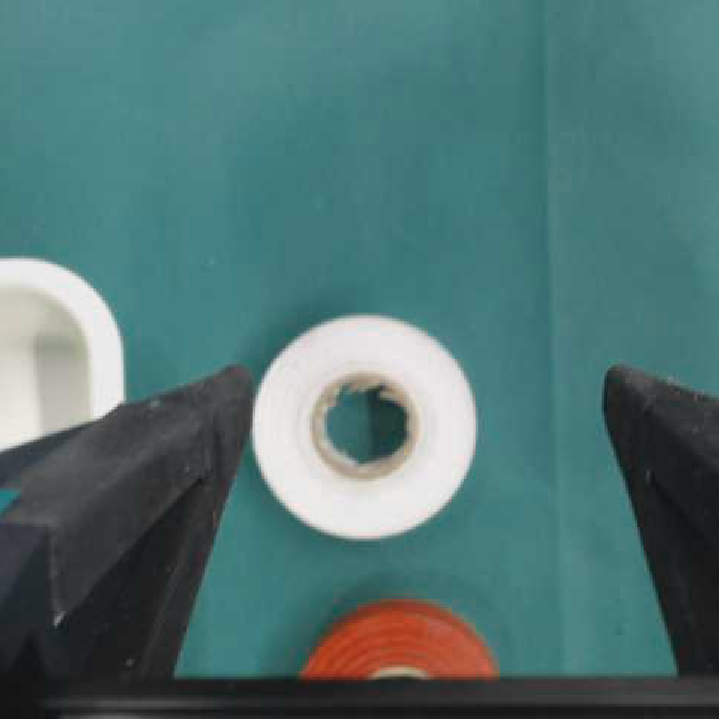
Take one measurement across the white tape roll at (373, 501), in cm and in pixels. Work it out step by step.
Actual size ≈ 7.7 cm
Opposite edges: (364, 315), (364, 538)
Size in the image = 538 − 315 = 223 px
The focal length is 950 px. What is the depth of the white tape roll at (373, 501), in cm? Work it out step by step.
Distance = focal length × actual size / size in the image = 950 × 7.7 / 223 = 32.8 cm
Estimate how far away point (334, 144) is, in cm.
34.2
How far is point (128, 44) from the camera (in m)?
0.34
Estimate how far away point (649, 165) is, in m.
0.34
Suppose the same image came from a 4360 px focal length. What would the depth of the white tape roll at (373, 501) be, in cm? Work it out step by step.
Distance = focal length × actual size / size in the image = 4360 × 7.7 / 223 = 150.5 cm
